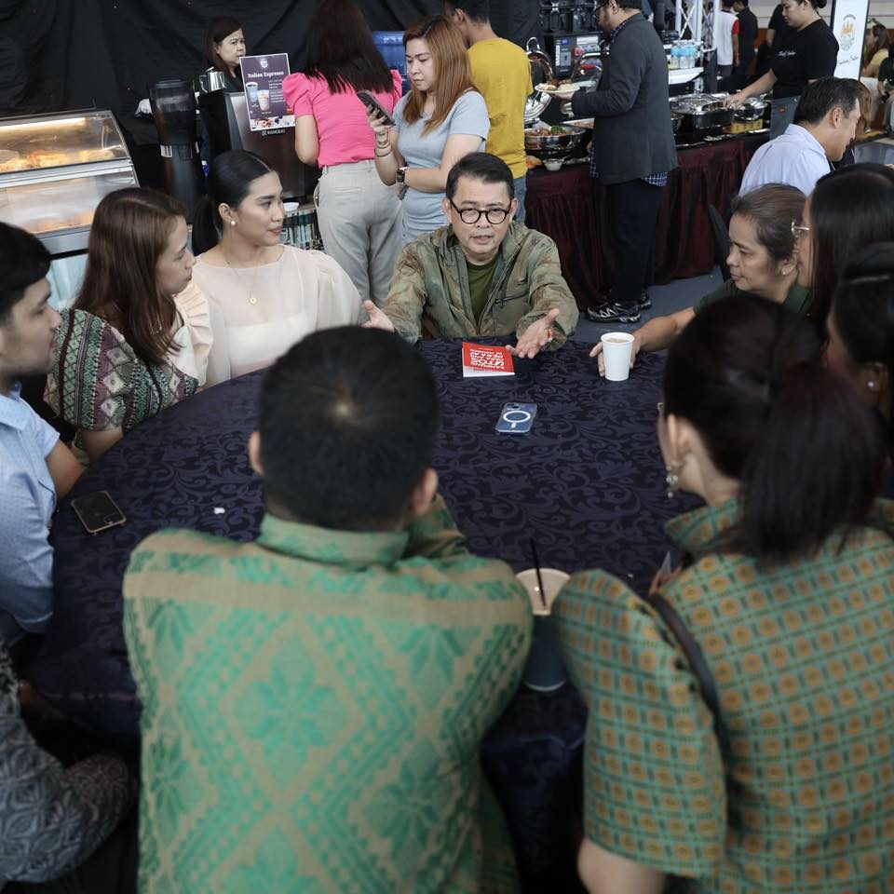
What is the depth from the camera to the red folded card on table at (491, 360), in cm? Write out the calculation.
Opposite edges: (462, 360), (513, 360)
Actual span across the line of sight ≈ 13.1 cm
Span in pixels = 513 − 462 = 51 px
Focal length ≈ 880 px
Depth = focal length × actual span ÷ span in pixels = 880 × 13.1 ÷ 51 = 226.0 cm
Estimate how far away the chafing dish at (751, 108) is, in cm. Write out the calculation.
Opposite edges: (731, 113), (768, 106)
Actual span across the line of sight ≈ 22.4 cm
Span in pixels = √((768 − 731)² + (113 − 106)²) = 38 px
Depth = focal length × actual span ÷ span in pixels = 880 × 22.4 ÷ 38 = 518.7 cm
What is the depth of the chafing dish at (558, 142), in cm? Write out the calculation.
Opposite edges: (525, 144), (589, 139)
Actual span across the line of sight ≈ 33.3 cm
Span in pixels = √((589 − 525)² + (144 − 139)²) = 64 px
Depth = focal length × actual span ÷ span in pixels = 880 × 33.3 ÷ 64 = 457.9 cm
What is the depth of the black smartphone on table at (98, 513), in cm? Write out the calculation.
Opposite edges: (77, 519), (118, 504)
Actual span across the line of sight ≈ 7.9 cm
Span in pixels = √((118 − 77)² + (519 − 504)²) = 44 px
Depth = focal length × actual span ÷ span in pixels = 880 × 7.9 ÷ 44 = 158.0 cm
